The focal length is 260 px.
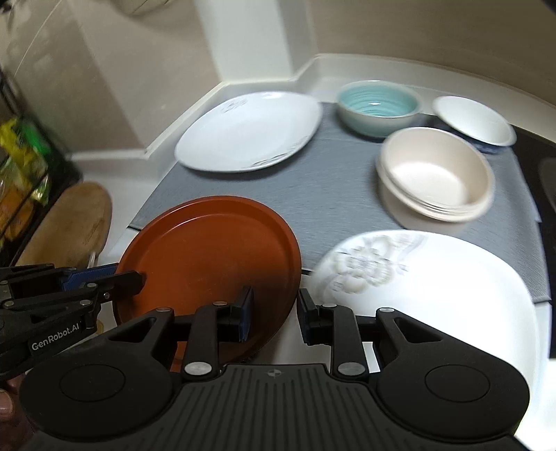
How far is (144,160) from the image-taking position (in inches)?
13.40

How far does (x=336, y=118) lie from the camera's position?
370 mm

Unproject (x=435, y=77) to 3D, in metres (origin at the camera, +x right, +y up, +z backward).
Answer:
(0.319, 0.310, -0.377)

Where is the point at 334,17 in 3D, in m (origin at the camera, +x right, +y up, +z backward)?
(0.118, 0.430, -0.375)

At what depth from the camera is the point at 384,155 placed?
22.7 cm

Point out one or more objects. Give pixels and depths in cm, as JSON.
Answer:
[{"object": "orange plate", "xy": [209, 257], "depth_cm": 18.6}, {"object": "flowered white plate", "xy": [434, 288], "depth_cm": 18.6}]

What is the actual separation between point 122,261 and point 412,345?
0.640ft

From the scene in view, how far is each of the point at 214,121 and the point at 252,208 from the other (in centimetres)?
29.1

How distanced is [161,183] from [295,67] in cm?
30.4

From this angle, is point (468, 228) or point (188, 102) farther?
point (188, 102)

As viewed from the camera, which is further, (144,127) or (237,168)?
(144,127)

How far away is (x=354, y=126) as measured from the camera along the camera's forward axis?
31.5cm

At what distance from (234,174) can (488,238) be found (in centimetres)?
31.9

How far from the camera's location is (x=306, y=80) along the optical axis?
43.0cm

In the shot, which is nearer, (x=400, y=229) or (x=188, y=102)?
(x=400, y=229)

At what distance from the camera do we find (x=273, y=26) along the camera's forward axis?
32.1 centimetres

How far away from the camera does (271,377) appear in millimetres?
55

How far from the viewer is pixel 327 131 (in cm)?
35.6
